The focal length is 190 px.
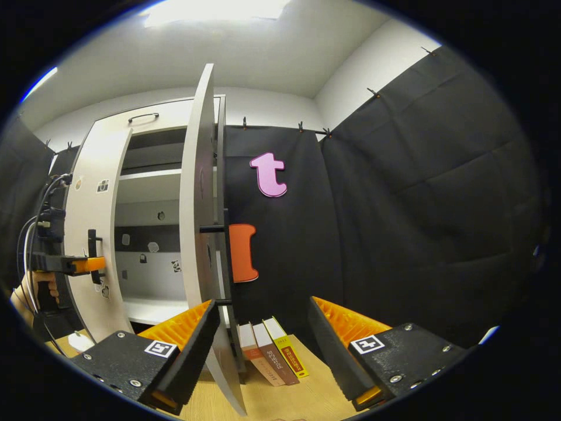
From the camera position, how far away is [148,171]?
63.2 centimetres

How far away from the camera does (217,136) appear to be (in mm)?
452

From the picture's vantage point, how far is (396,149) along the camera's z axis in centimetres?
68.3

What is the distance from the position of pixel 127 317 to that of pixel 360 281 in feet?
3.23

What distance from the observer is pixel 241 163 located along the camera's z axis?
39.23 inches

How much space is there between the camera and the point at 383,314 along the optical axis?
64.9cm

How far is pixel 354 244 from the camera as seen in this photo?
3.065 ft

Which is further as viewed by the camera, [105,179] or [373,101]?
[373,101]

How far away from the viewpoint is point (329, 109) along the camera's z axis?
183.3cm

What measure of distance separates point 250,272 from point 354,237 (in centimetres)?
57.8

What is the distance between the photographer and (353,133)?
0.95 m

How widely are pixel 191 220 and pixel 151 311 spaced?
503mm

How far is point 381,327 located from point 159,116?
0.70 metres

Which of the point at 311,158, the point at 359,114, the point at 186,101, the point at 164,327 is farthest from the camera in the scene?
the point at 311,158

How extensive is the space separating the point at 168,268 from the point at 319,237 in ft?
2.47

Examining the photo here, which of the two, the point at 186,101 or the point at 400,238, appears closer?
the point at 186,101

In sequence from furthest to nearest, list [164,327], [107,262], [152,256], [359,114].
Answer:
[359,114] > [152,256] > [107,262] > [164,327]

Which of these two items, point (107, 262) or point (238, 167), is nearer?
point (107, 262)

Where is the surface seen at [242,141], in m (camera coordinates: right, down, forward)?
(-0.223, -0.480, 1.047)

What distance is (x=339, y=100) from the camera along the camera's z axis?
5.358ft

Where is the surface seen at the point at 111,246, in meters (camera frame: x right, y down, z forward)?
(-0.384, 0.093, 0.289)

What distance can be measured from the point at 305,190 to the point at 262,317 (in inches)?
31.76

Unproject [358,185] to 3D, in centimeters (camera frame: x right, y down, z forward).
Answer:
(42.0, -15.4, 93.2)
